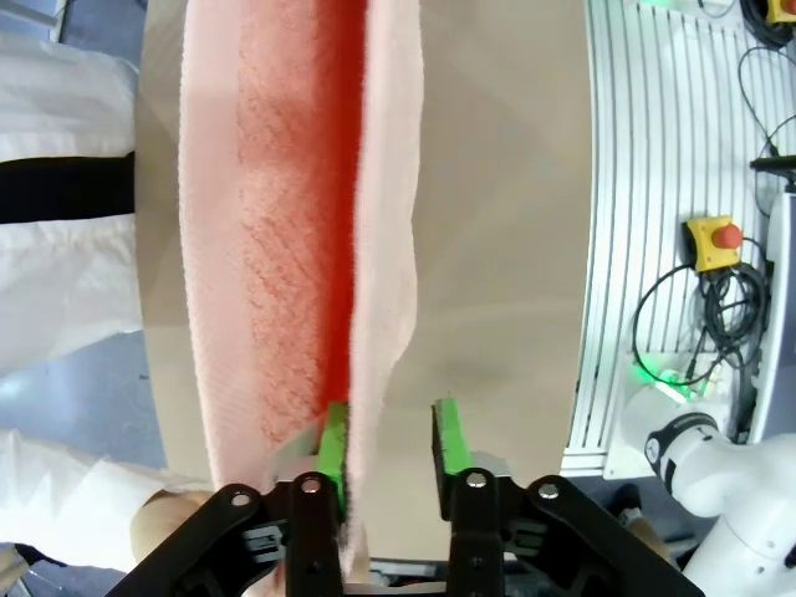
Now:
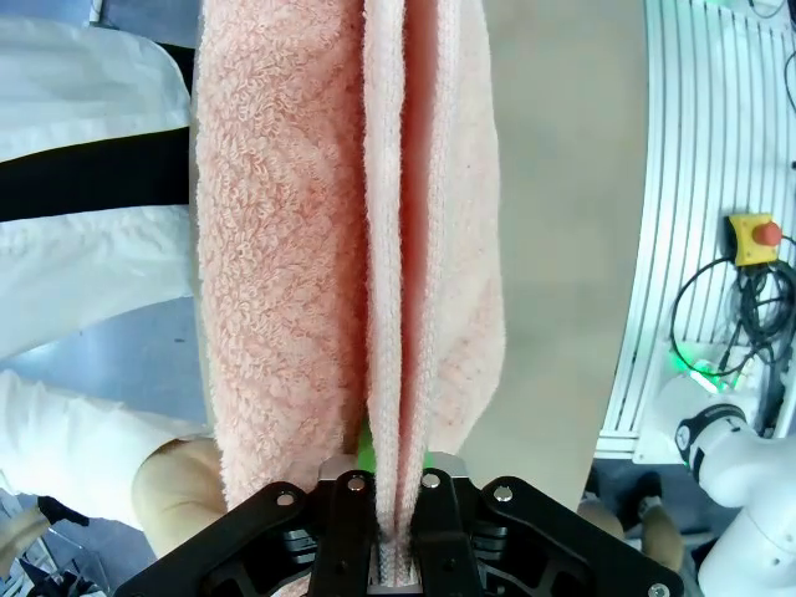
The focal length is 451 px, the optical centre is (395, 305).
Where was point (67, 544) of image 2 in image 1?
[48, 585]
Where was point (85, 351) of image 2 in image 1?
[51, 390]
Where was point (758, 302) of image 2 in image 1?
[722, 307]
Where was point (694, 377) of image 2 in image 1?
[661, 388]
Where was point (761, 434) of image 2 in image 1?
[735, 440]
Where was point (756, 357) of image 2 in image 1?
[724, 362]
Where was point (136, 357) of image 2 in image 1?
[101, 395]
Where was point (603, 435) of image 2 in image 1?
[569, 453]
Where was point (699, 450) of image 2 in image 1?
[670, 462]
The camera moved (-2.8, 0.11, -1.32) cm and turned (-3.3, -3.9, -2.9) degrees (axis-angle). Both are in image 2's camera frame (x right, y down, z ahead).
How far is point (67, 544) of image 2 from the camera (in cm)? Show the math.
Same point in image 1: (48, 585)
Lens distortion: too large to triangulate
Depth ≈ 226.0 cm
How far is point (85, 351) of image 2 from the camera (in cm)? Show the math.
Same point in image 1: (51, 390)
Lens distortion: too large to triangulate
Depth ≈ 175.4 cm
